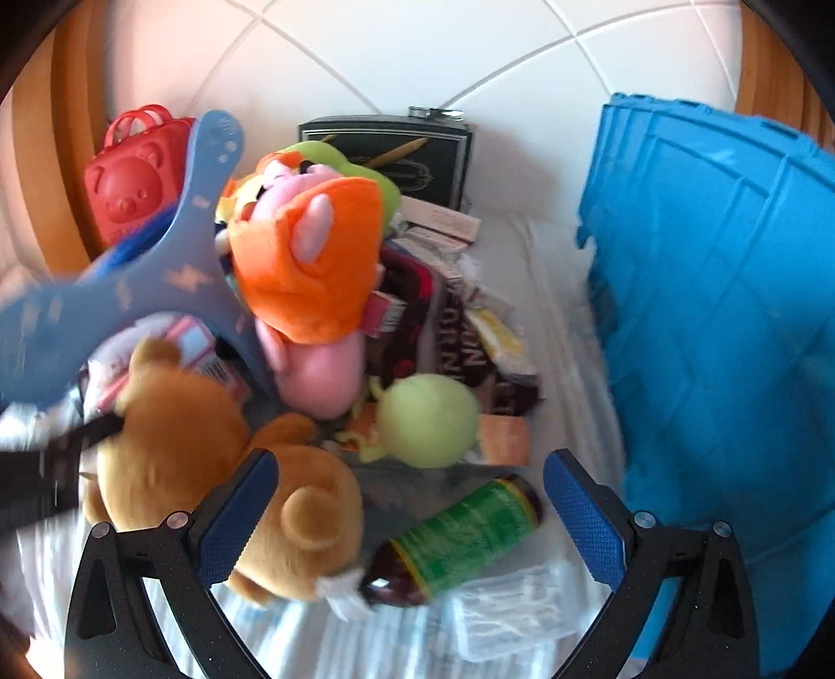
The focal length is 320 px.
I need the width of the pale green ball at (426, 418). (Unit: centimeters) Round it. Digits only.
7
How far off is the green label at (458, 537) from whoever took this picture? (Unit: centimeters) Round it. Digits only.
17
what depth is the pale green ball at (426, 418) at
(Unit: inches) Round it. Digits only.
8
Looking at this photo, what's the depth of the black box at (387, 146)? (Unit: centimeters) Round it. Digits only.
42
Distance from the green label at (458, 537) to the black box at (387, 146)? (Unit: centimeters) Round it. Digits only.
50
